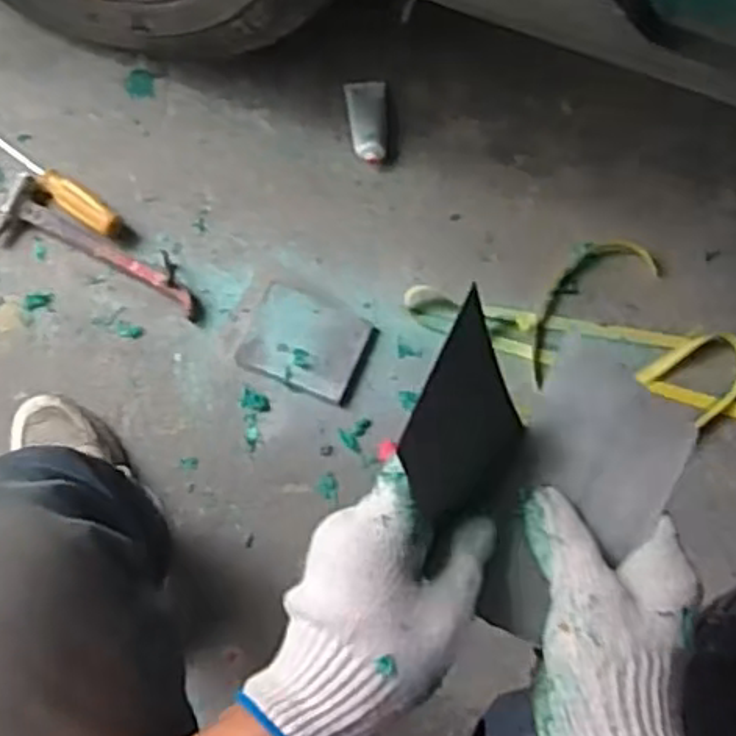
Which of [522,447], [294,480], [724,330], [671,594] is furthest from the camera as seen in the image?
[724,330]

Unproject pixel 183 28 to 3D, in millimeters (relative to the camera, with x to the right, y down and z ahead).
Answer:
(-183, -332, 902)

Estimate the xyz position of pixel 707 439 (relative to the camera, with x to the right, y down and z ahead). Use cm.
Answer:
(34.2, 7.5, 93.5)

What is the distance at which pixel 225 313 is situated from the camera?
924 mm

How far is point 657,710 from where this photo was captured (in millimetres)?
359

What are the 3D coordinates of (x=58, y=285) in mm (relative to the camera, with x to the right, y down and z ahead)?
(-322, -86, 920)

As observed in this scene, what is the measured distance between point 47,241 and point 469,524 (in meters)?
0.681

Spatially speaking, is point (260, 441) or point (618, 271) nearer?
point (260, 441)

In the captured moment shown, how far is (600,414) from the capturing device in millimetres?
432

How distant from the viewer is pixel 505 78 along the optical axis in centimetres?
100.1

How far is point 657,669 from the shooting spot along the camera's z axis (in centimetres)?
36.4

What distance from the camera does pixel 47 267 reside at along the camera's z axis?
36.35 inches

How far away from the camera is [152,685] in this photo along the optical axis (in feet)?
1.364

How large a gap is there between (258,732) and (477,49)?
824 millimetres

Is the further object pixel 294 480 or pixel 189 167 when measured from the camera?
pixel 189 167

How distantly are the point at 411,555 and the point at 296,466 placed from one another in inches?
20.55

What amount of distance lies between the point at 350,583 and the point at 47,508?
147 millimetres

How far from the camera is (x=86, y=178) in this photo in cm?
95.6

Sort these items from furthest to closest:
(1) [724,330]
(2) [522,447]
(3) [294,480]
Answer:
1. (1) [724,330]
2. (3) [294,480]
3. (2) [522,447]

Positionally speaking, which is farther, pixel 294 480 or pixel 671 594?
pixel 294 480

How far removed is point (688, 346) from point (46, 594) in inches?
29.06

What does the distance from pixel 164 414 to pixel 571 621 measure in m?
0.599

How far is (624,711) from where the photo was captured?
14.05 inches
